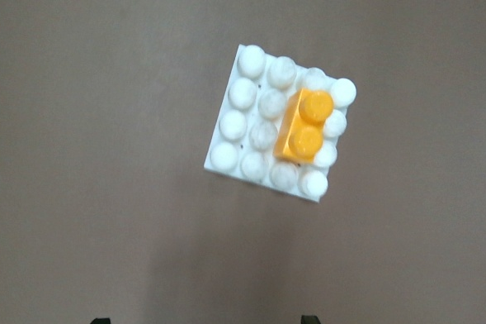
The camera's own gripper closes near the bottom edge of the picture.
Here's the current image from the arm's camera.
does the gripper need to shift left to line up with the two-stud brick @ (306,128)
nope
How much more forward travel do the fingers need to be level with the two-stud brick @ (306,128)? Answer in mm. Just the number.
127
